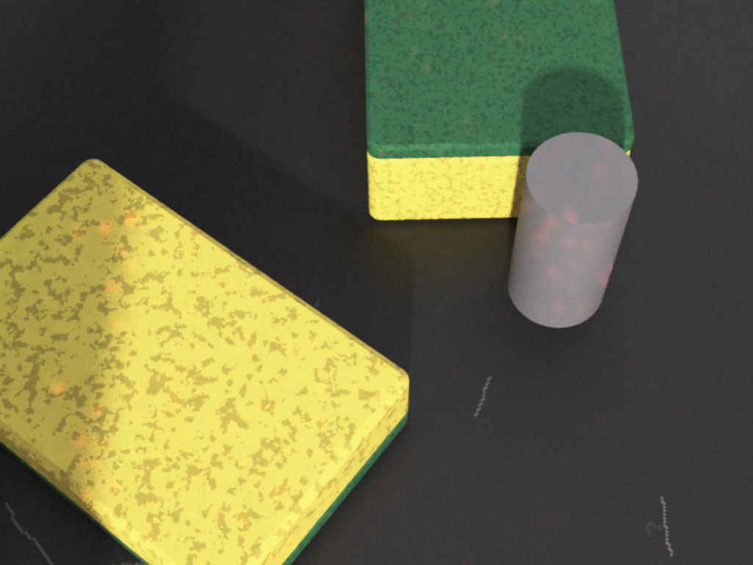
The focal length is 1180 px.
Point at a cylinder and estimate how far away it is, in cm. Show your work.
Position in the image: (570, 227)
Edges: (519, 214), (619, 245)
Apparent span = sqrt((619 - 519)**2 + (245 - 214)**2) = 105 px
Actual span ~ 2.6 cm
Distance from the camera = focal length * actual span / apparent span = 1180 * 2.6 / 105 = 29.2 cm
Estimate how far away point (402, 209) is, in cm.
33.9
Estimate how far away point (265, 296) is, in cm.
30.4
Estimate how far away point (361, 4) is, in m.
0.388
